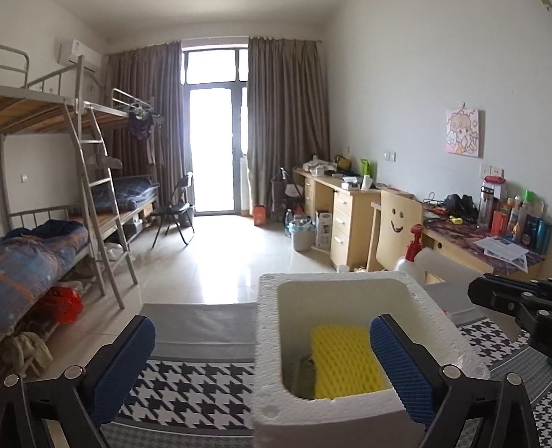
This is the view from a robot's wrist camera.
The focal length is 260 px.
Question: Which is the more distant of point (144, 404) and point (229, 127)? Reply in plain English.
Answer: Measured from the camera, the farther of point (144, 404) and point (229, 127) is point (229, 127).

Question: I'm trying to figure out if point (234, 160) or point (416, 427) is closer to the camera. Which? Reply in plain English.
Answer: Weighing point (234, 160) against point (416, 427) for camera distance, the nearer is point (416, 427).

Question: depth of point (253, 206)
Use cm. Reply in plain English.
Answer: The distance between the lens and point (253, 206) is 371 centimeters.

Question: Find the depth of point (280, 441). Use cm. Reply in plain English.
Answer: Along the camera's viewing axis, point (280, 441) is 11 centimeters out.

